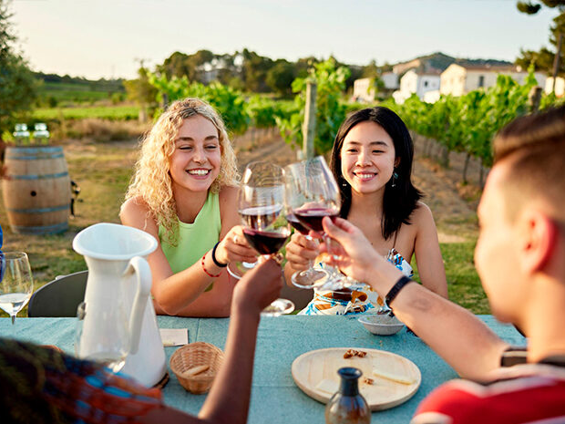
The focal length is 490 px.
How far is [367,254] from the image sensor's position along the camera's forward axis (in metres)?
1.78

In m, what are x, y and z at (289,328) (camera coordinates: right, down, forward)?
(0.03, 0.52, 2.21)

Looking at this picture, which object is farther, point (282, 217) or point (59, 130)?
point (59, 130)

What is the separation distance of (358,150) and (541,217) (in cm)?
210

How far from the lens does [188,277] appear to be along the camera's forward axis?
228 centimetres

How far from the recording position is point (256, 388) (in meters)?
1.72

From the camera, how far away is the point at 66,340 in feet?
6.69

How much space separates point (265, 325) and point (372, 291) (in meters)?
0.73

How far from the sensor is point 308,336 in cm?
215

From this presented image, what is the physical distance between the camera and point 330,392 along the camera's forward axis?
1.64 m

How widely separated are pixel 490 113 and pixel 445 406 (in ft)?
41.8

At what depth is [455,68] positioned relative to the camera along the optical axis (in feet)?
261

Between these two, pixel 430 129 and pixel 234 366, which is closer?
pixel 234 366

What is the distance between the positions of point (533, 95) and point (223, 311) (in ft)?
32.0

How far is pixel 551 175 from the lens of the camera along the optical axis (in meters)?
0.88

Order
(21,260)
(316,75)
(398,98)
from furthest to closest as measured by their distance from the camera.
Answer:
(398,98), (316,75), (21,260)

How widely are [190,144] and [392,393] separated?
1.82 m

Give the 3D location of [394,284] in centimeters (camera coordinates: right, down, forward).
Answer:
(39, 25, 176)

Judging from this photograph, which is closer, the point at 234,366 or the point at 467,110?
the point at 234,366

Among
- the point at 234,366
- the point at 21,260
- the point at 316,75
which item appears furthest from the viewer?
the point at 316,75

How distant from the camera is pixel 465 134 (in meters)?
12.8

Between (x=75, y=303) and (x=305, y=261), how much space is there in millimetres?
1572

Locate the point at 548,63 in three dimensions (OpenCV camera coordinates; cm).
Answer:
(2247, -1258, 4244)
